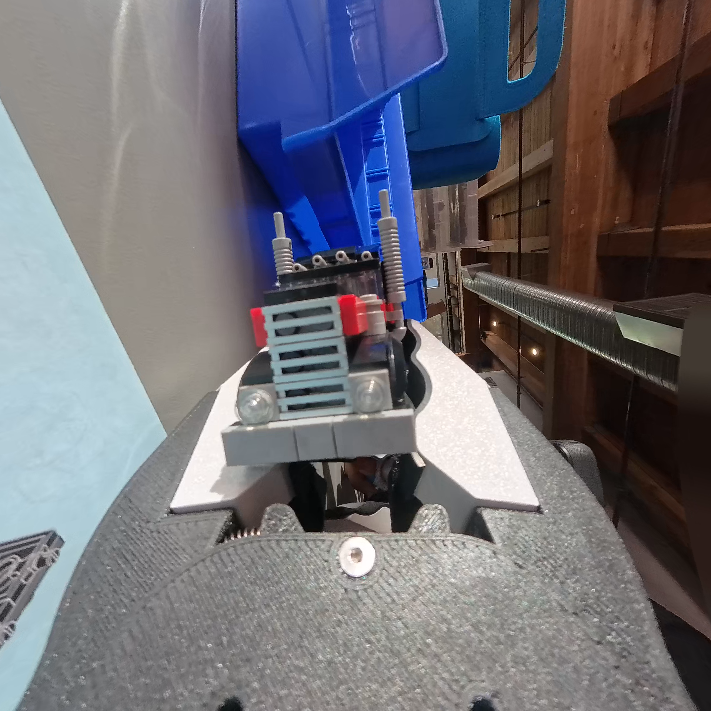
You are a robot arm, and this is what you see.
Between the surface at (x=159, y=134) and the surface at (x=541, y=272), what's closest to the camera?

the surface at (x=159, y=134)

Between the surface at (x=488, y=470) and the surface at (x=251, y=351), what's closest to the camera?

the surface at (x=488, y=470)

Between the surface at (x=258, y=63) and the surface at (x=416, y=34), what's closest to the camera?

the surface at (x=416, y=34)

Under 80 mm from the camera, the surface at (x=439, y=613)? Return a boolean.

true

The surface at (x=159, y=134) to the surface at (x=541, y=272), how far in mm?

around 5428 mm

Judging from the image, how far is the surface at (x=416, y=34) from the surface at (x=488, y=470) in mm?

around 174 mm

